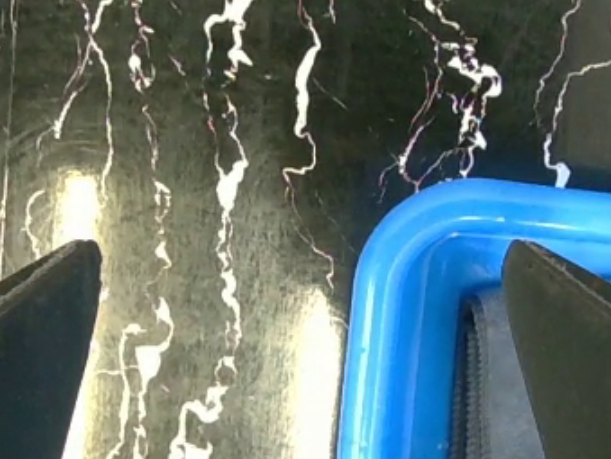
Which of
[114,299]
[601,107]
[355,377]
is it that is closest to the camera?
[355,377]

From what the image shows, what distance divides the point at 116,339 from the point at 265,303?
3.43 inches

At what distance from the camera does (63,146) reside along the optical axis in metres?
0.387

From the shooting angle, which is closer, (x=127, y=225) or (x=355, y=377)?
(x=355, y=377)

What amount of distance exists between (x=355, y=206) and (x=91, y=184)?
5.76 inches

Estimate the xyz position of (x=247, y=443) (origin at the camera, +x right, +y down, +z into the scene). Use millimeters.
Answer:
(-32, 119, 408)

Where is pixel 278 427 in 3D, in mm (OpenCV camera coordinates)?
(-15, 110, 405)

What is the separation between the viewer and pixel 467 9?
0.364 meters

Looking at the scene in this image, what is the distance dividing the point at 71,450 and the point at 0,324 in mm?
342

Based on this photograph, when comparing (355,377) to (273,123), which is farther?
(273,123)

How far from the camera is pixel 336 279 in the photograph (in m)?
0.390

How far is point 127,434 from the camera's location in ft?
1.348

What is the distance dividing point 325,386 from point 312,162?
0.124m

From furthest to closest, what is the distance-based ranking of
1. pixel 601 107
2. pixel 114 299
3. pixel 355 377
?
pixel 114 299, pixel 601 107, pixel 355 377

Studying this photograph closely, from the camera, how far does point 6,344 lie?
10.5 centimetres

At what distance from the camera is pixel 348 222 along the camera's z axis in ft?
1.262

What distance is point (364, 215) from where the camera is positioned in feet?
1.259

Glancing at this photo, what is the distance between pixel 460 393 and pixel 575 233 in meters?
0.158

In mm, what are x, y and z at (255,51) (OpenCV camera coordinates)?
(-27, -96, 373)

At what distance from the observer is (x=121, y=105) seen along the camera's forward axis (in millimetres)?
382

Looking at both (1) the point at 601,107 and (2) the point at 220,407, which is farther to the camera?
(2) the point at 220,407

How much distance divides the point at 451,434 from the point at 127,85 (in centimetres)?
25.9

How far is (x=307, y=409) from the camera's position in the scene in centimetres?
40.2
